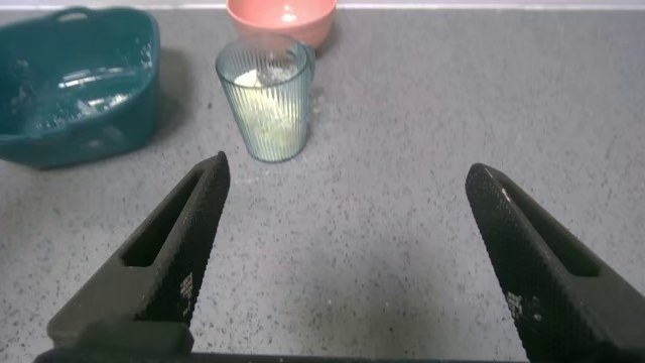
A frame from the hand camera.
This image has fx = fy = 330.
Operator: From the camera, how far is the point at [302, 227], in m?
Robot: 0.317 m
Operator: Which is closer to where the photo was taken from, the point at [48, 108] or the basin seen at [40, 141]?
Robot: the basin seen at [40, 141]
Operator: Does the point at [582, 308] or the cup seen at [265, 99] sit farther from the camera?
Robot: the cup seen at [265, 99]
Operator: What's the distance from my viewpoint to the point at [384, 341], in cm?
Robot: 25.8 cm
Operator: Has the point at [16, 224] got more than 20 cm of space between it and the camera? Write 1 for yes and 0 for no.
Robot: 1
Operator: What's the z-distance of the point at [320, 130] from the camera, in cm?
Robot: 39.2 cm
